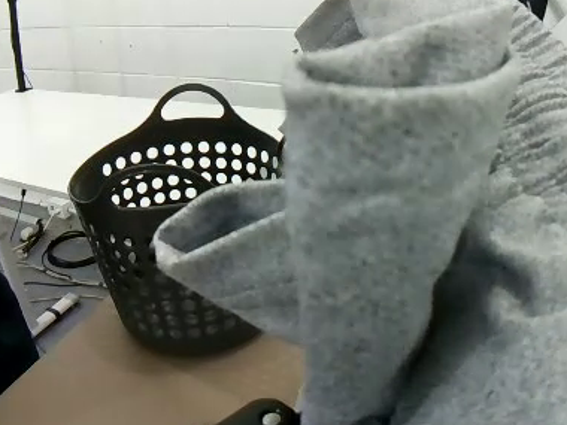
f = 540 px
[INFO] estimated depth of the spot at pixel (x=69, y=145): 124.7 cm
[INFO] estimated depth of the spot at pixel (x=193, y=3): 173.8 cm
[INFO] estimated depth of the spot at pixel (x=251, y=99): 179.4 cm
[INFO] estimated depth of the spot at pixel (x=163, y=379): 55.7 cm
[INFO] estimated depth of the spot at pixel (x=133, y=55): 192.4 cm
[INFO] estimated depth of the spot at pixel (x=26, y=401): 51.5 cm
